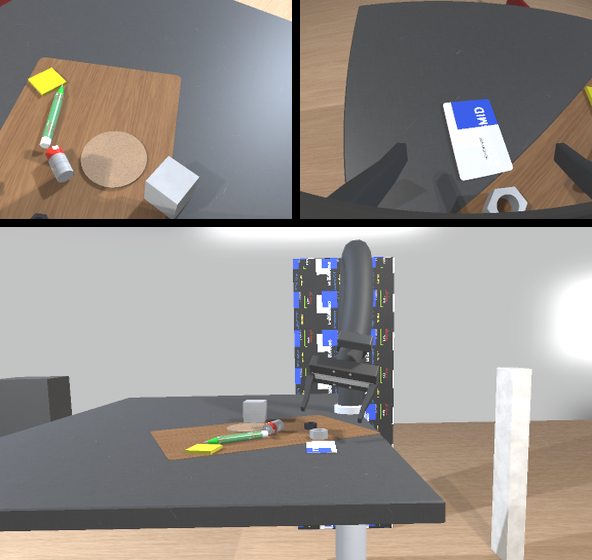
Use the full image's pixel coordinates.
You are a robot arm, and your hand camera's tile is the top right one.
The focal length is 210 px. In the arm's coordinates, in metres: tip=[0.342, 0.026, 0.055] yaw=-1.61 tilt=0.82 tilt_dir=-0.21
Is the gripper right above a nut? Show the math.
Nut: pixel (509, 196)
Where the gripper would land if lowered straight down: (468, 175)
Error right in the image ≈ 0.036 m
Error up in the image ≈ -0.023 m
Image right, in the arm's axes = (cos(yaw), sin(yaw)) = (cos(-1.61), sin(-1.61)) = (-0.039, -0.999)
Image up, in the arm's axes = (-sin(yaw), cos(yaw)) = (0.999, -0.039)
Move = error right × image right + error up × image up = 0.036 × (-0.039, -0.999) + (-0.023) × (0.999, -0.039) = (-0.024, -0.035) m
Target = tip + move = (0.342, 0.026) + (-0.024, -0.035) = (0.318, -0.009) m
Distance to move = √((-0.024)² + (-0.035)²) = 0.042 m
Lined up (within 0.02 m)? 0.042 ≥ 0.02, so no
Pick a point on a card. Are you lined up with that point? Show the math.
Card: pixel (476, 139)
Where the gripper would land if lowered straight down: (468, 175)
Error right in the image ≈ 0.009 m
Error up in the image ≈ 0.037 m
Image right, in the arm's axes = (cos(yaw), sin(yaw)) = (cos(-1.61), sin(-1.61)) = (-0.039, -0.999)
Image up, in the arm's axes = (-sin(yaw), cos(yaw)) = (0.999, -0.039)
Move = error right × image right + error up × image up = 0.009 × (-0.039, -0.999) + 0.037 × (0.999, -0.039) = (0.037, -0.010) m
Target = tip + move = (0.342, 0.026) + (0.037, -0.010) = (0.379, 0.016) m
Distance to move = √(0.037² + (-0.010)²) = 0.038 m
Lined up (within 0.02 m)? 0.038 ≥ 0.02, so no
